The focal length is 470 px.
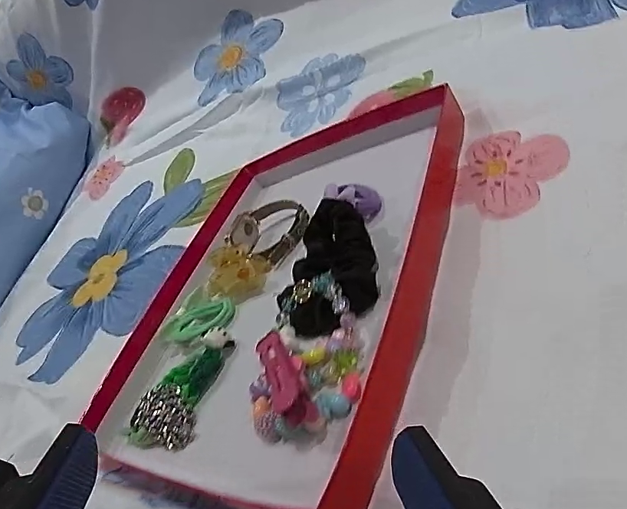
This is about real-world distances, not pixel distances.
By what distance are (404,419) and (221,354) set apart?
142 millimetres

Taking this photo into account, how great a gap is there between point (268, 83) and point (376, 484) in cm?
45.3

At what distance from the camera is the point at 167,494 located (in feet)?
0.609

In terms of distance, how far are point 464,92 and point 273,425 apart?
268 mm

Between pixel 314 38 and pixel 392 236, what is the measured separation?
33.1 cm

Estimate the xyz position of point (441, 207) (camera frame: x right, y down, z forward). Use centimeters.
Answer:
(6.9, -2.6, 24.9)

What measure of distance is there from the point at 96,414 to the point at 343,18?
467 mm

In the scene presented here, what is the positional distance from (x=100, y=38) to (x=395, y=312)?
2.148 ft

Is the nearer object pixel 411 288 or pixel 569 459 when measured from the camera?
pixel 569 459

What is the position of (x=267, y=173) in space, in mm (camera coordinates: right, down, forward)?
(-41, -75, 429)

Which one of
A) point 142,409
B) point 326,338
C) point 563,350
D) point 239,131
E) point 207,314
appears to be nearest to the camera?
point 563,350

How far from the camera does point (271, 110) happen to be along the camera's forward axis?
0.506 m

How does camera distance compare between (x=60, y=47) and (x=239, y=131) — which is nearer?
(x=239, y=131)

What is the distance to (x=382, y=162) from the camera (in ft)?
1.114

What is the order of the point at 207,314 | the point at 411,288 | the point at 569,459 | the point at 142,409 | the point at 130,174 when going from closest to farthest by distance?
the point at 569,459 < the point at 411,288 < the point at 142,409 < the point at 207,314 < the point at 130,174

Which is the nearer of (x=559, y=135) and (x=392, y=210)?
(x=559, y=135)

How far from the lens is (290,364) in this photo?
8.27 inches

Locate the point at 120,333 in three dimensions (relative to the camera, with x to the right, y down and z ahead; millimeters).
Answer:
(-161, 65, 369)

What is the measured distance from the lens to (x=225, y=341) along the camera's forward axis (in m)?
0.281

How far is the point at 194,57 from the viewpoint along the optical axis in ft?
1.991

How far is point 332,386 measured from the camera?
0.213m

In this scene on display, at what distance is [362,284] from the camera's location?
0.237 meters

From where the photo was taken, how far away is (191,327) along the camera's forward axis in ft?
1.012
